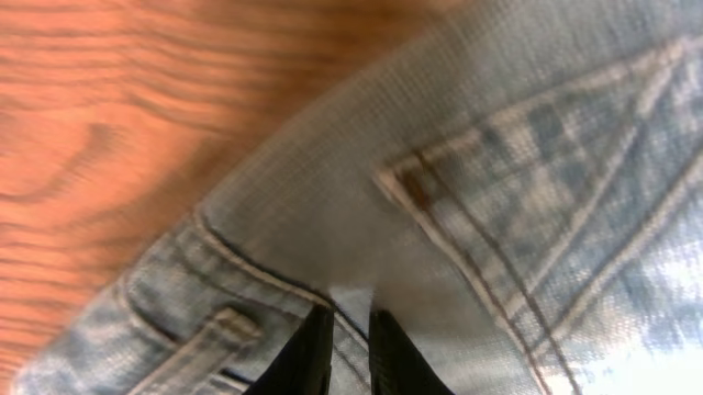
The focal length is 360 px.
In the wrist camera's image, what's the vertical gap between the thick stitched denim at (472,196) and the gripper's pointing direction?
Answer: A correction of 0.036 m up.
Should the hand be moved left or right to match up with the thick stitched denim at (472,196)?
Answer: The thick stitched denim at (472,196)? right.
